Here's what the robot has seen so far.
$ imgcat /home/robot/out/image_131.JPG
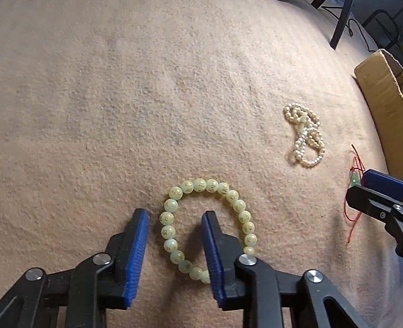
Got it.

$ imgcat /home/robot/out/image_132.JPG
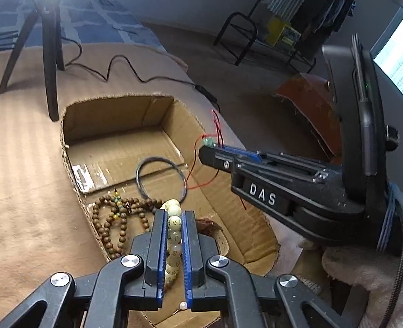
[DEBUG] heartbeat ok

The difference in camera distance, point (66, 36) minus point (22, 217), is 23.6 centimeters.
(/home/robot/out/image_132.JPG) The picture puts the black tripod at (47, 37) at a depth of 20.5 centimeters.
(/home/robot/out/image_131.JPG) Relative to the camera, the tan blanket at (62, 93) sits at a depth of 12.1 centimeters.
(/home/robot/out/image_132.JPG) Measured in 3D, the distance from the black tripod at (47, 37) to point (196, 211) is 30.2 centimeters.
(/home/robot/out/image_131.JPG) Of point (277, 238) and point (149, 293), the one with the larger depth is point (277, 238).
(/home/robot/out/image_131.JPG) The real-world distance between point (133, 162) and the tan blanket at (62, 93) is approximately 6.7 centimeters.
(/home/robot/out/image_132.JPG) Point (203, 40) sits 171.4 centimeters from the camera.
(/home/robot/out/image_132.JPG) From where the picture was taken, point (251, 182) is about 13.1 centimeters away.
